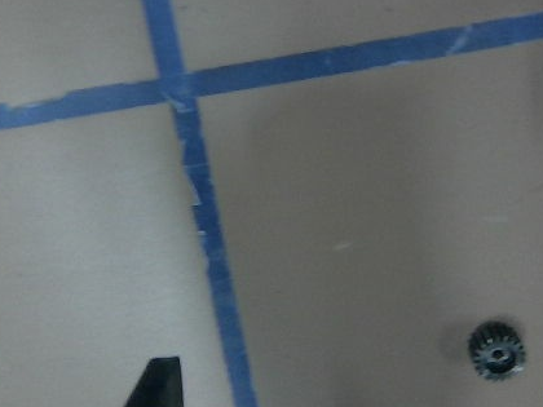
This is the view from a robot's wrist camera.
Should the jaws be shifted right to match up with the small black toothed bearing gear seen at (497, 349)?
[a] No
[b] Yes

b

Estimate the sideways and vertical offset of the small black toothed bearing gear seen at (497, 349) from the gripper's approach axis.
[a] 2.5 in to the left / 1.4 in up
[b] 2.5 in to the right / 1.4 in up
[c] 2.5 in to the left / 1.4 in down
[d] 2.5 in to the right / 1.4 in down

d

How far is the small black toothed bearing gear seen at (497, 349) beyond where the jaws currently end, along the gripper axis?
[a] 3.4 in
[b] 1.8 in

a

